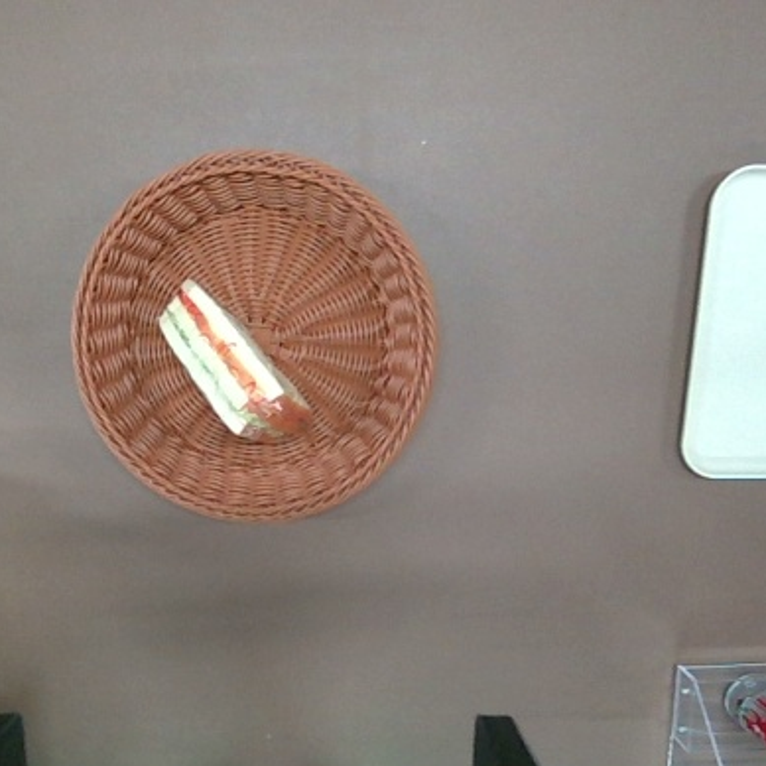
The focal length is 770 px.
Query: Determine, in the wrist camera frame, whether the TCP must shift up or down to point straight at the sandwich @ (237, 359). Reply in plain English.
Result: It's up.
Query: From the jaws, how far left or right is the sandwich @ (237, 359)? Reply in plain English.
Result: For the sandwich @ (237, 359): 1.6 inches left.
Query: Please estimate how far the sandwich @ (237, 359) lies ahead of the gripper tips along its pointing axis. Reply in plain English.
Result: That'd be 16.6 inches.
